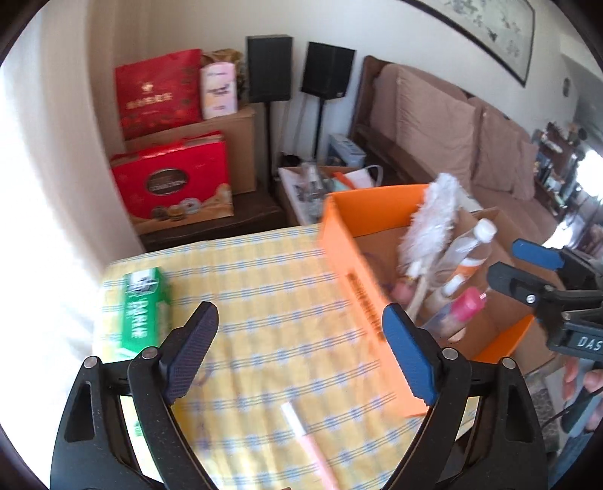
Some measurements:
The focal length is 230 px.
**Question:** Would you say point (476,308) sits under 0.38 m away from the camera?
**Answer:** Yes.

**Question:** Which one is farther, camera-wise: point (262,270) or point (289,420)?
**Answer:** point (262,270)

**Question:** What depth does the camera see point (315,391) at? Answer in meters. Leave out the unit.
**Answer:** 0.221

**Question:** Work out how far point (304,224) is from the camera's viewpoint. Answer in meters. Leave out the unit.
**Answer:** 0.598

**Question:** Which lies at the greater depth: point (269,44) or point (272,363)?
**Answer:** point (269,44)

